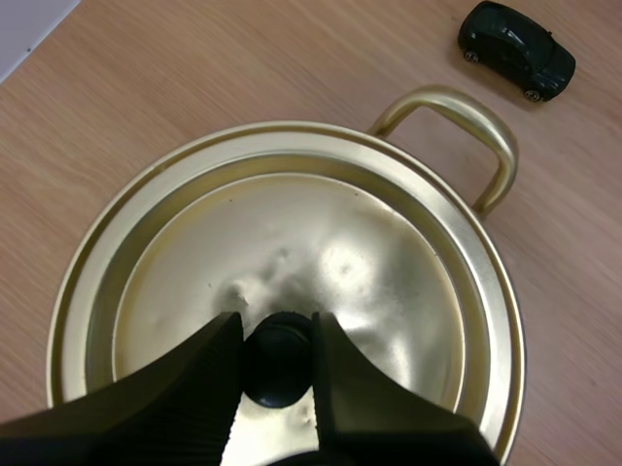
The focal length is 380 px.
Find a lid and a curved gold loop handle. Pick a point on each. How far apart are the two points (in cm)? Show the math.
Lid: pixel (262, 218), depth ≈ 14.4 cm
Curved gold loop handle: pixel (461, 109), depth ≈ 12.7 cm
Gap in the image plane ≈ 7.8 cm
Depth gap = 14.4 - 12.7 = 1.7 cm
Distance = sqrt(gap in the image plane^2 + depth gap^2) = sqrt(7.8^2 + 1.7^2) = 8.0 cm
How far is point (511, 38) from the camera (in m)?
0.207
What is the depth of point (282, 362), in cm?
11.9
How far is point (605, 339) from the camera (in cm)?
20.8
